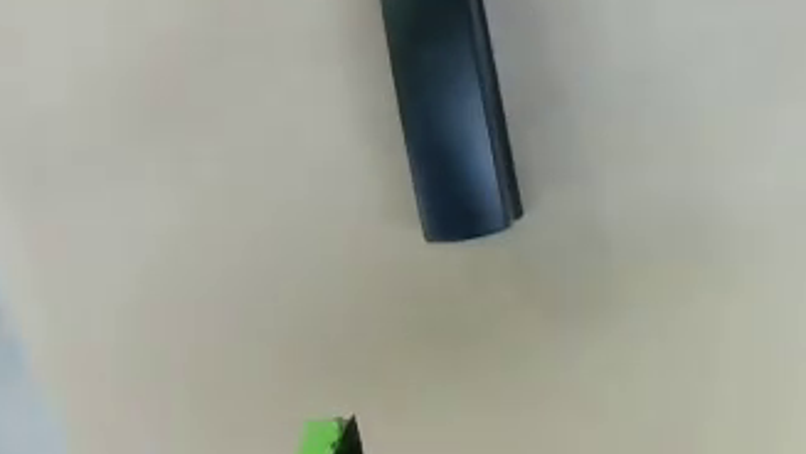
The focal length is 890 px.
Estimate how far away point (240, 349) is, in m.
0.339
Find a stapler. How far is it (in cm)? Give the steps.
Position in the image: (444, 67)
Opposite edges: (393, 75), (493, 57)
Size in the image = √((493 − 393)² + (75 − 57)²) = 102 px
Actual size ≈ 3.2 cm
Depth = focal length × actual size ÷ size in the image = 890 × 3.2 ÷ 102 = 27.9 cm
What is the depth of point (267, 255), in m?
0.331
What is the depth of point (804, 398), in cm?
35.0
